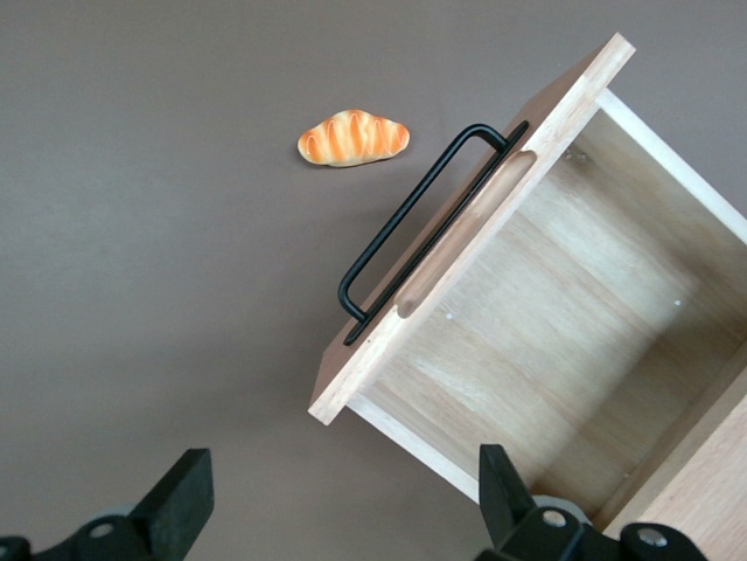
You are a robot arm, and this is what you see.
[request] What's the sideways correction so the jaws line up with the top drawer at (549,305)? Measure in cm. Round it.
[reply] right by 16 centimeters
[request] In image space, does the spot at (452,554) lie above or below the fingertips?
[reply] below
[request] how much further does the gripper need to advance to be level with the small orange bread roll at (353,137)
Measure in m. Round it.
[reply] 0.41 meters
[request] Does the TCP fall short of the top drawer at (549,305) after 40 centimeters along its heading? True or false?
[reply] false
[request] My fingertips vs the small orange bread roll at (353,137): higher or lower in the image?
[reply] lower
